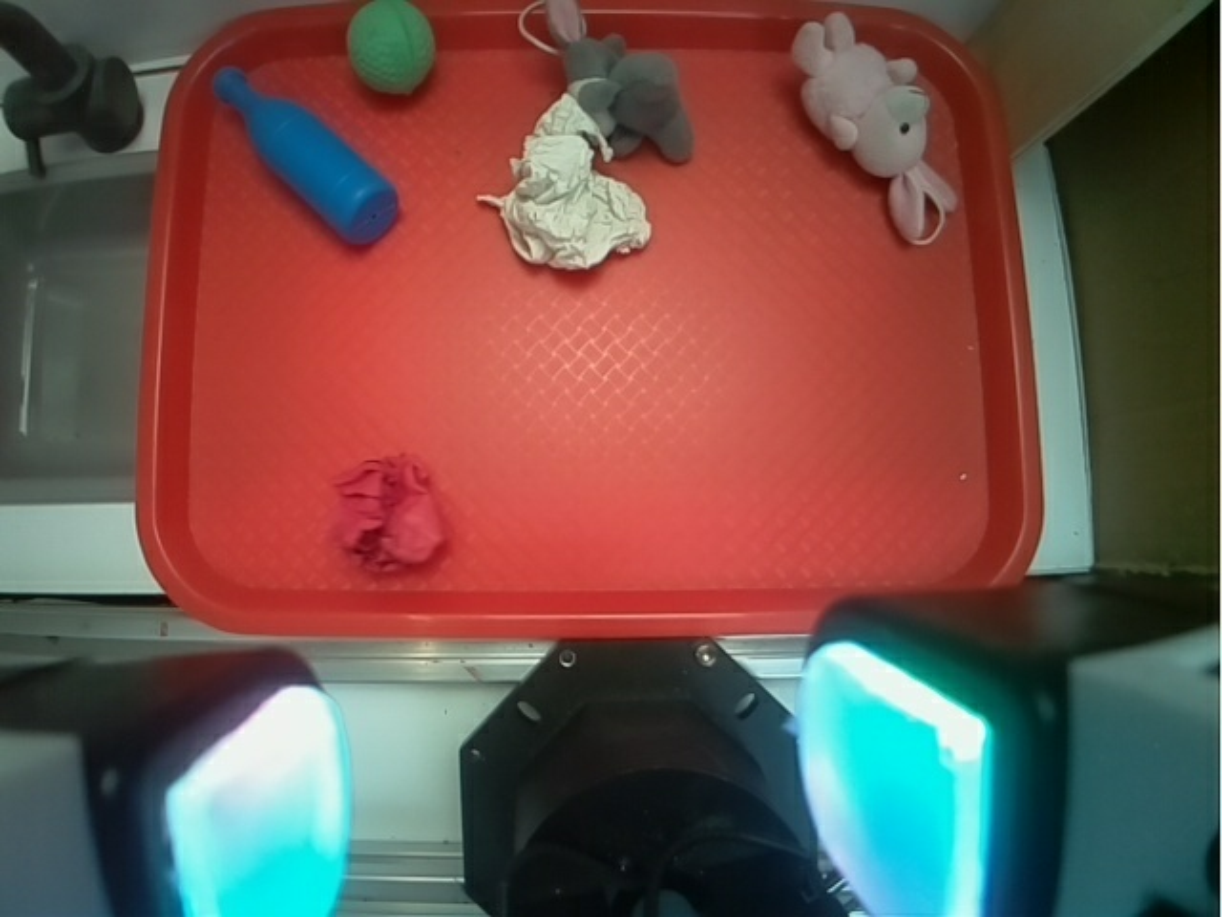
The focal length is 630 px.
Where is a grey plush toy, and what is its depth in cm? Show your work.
Pixel: (625, 90)
Edge pixels: (573, 95), (673, 62)
Size in pixels = sqrt((673 - 573)^2 + (95 - 62)^2) = 105 px
True size ≈ 4.8 cm
Depth = focal length * true size / size in pixels = 630 * 4.8 / 105 = 28.8 cm
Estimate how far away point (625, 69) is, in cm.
27.5
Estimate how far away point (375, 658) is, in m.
0.282
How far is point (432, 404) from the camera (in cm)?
28.8
